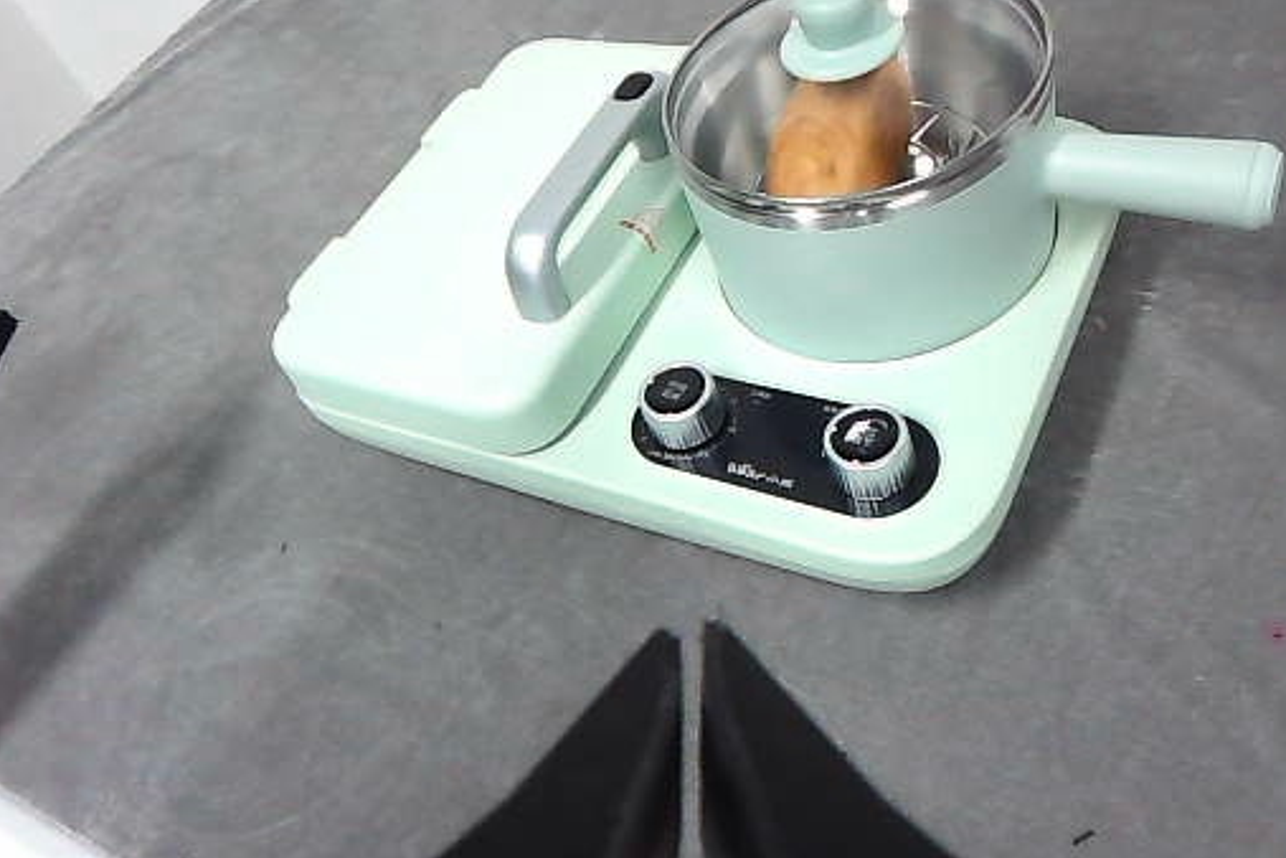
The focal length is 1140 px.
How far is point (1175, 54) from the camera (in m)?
0.63
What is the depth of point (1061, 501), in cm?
48.0
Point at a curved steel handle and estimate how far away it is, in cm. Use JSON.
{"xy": [627, 118], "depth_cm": 52.9}
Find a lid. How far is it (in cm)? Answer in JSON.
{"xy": [402, 333], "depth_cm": 52.7}
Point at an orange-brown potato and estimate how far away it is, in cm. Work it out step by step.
Location: (843, 130)
Endpoints: (777, 128), (909, 128)
Apparent size = 909 - 777 = 132 px
Real size ~ 5.4 cm
Depth = focal length * real size / apparent size = 1140 * 5.4 / 132 = 46.6 cm
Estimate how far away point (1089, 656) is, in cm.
43.6
